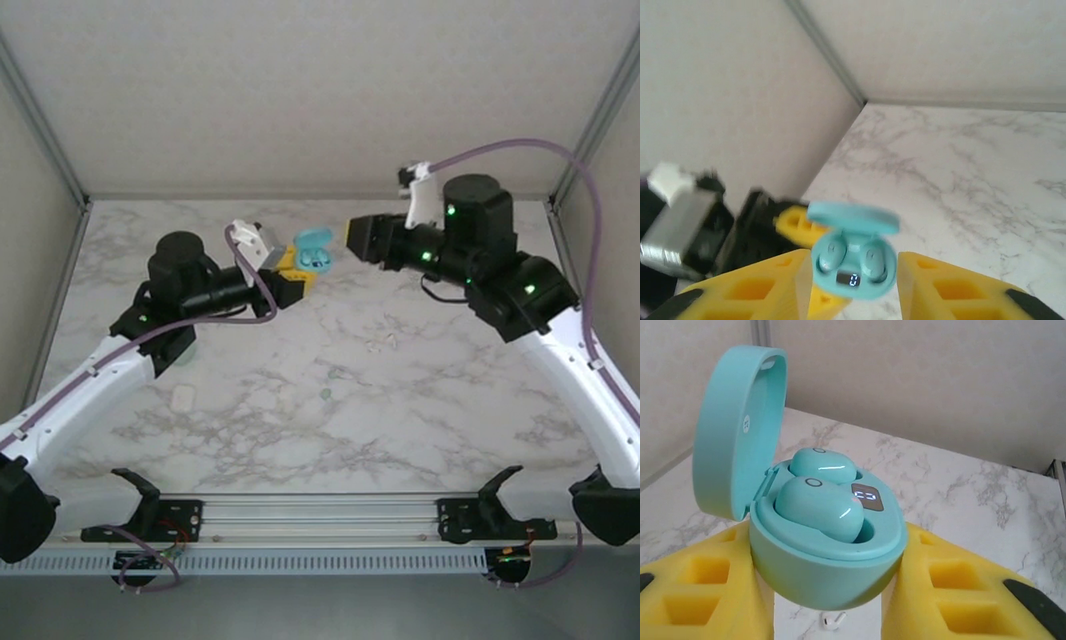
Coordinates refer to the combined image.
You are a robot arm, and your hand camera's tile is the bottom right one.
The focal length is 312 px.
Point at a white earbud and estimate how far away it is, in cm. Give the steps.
Location: (830, 620)
Edges: (820, 620), (841, 620)
Size in the image = 841 - 820 = 21 px
True size ≈ 2.7 cm
Depth = focal length * true size / size in the image = 312 * 2.7 / 21 = 40.1 cm
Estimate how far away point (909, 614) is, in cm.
5.8
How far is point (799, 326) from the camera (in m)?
0.759
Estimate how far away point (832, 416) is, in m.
0.857
